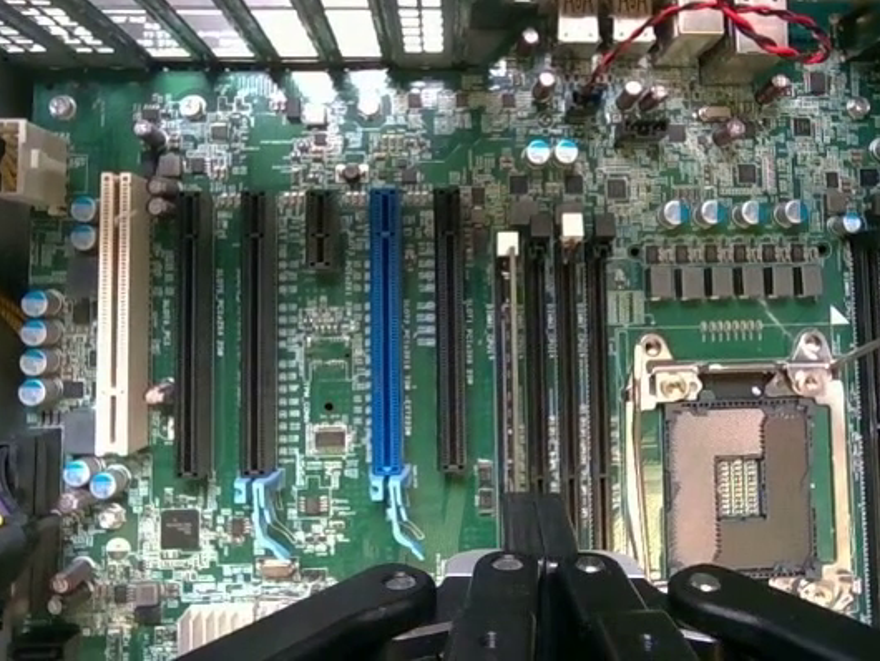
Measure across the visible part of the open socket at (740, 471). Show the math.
Actual size ≈ 7.7 cm
Edge pixels: (626, 474), (849, 470)
Size in pixels = √((849 − 626)² + (474 − 470)²) = 223 px
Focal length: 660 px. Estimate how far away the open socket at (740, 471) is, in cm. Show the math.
Distance from the camera = focal length × actual size / size in pixels = 660 × 7.7 / 223 = 22.8 cm
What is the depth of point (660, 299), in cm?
22.1
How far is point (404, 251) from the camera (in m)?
0.218
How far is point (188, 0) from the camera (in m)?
0.175
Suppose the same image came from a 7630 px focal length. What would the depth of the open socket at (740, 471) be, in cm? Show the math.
Distance from the camera = focal length × actual size / size in pixels = 7630 × 7.7 / 223 = 263.5 cm
